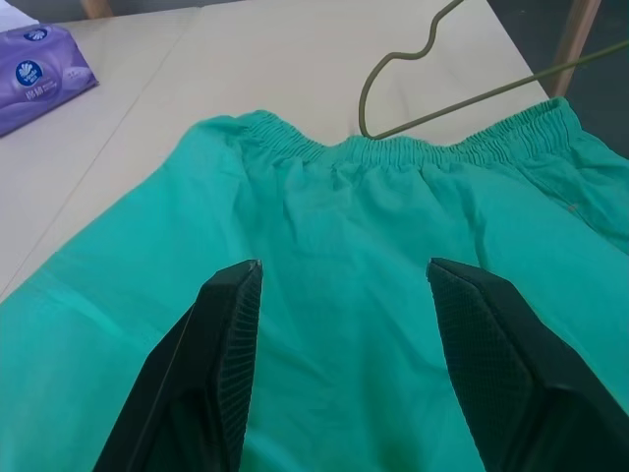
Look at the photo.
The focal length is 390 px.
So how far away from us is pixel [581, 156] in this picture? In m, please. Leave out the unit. 0.234
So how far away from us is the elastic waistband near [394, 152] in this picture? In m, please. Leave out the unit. 0.252
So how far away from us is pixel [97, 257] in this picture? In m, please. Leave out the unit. 0.225
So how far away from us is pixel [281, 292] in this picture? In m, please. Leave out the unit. 0.196
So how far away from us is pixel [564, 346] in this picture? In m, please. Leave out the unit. 0.064
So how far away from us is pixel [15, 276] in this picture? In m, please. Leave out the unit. 0.247
